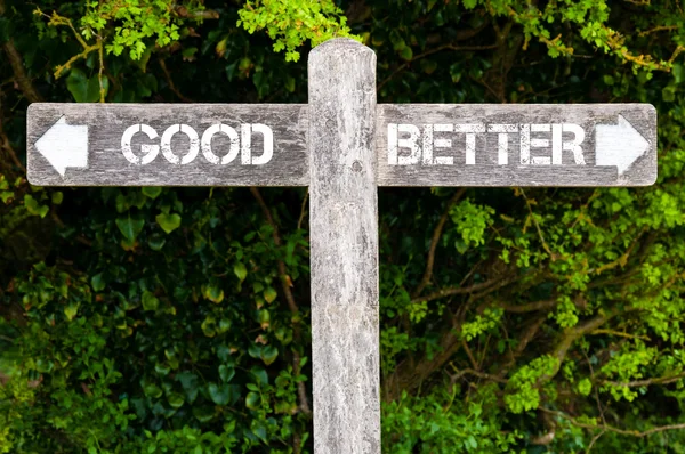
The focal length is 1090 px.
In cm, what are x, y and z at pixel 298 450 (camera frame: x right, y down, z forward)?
(-19, 99, 481)

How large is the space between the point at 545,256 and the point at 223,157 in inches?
108

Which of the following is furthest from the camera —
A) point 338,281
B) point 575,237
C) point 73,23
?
point 575,237

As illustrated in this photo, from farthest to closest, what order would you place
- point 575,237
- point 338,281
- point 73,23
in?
point 575,237
point 73,23
point 338,281

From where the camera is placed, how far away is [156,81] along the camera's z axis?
14.6 feet

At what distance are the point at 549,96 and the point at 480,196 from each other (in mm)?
597

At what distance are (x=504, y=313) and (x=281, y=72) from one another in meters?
1.82

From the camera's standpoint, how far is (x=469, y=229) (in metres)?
4.93

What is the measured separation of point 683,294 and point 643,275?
55 cm

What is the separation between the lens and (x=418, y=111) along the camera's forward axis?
2.63 m

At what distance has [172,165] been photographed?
2.63 meters

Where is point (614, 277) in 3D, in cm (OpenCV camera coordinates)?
(134, 25, 536)

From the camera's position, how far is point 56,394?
15.8 ft

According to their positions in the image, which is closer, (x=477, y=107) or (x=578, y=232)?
(x=477, y=107)

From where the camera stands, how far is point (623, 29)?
518 cm

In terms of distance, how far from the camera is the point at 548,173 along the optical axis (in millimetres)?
2674

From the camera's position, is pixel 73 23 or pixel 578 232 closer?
pixel 73 23

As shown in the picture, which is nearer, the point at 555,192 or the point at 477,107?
the point at 477,107

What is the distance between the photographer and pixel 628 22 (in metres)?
5.21

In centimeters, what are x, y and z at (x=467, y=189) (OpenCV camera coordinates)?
(58, -17, 503)

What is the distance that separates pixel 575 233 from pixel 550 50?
3.20ft

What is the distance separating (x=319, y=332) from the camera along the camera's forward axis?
2.57m

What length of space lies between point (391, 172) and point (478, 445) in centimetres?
253
